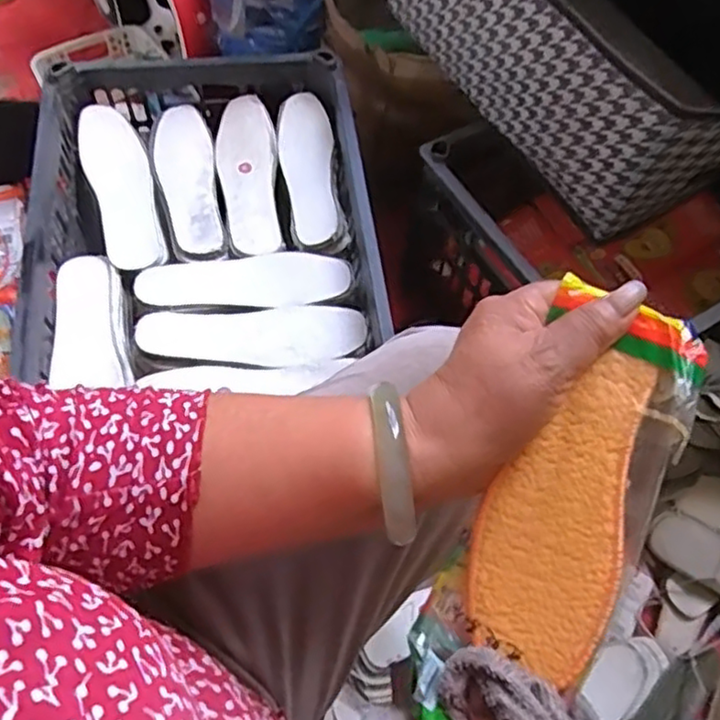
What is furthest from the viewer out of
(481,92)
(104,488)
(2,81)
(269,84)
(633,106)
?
(2,81)

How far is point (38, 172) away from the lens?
2.362 ft

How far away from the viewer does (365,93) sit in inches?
34.98

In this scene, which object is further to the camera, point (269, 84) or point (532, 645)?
point (269, 84)

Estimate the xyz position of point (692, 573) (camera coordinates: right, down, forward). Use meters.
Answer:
(0.388, 0.249, 0.796)

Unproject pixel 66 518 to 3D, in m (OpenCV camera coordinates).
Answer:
(-0.126, 0.068, 0.292)

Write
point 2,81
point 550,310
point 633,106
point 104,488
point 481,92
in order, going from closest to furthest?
point 104,488 → point 550,310 → point 633,106 → point 481,92 → point 2,81

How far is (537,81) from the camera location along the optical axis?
0.673 meters

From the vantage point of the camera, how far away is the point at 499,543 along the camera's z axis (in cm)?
31.3

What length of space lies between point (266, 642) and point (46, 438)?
0.182 m

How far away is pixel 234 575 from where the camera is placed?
1.236 ft

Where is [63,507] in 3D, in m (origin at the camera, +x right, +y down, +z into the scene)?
(-0.126, 0.063, 0.291)

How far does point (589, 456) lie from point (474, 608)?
0.086m

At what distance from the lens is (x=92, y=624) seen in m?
0.229

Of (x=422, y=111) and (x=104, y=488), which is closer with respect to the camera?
(x=104, y=488)

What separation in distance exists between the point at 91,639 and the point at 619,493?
218 millimetres

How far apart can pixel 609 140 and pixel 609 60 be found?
0.072 m

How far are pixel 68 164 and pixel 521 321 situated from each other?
0.668 metres

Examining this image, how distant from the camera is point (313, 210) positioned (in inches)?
30.70

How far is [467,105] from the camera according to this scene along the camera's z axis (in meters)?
0.831

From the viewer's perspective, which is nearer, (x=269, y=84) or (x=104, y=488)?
(x=104, y=488)

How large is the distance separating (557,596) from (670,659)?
58.2 cm

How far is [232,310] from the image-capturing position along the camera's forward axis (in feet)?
2.366
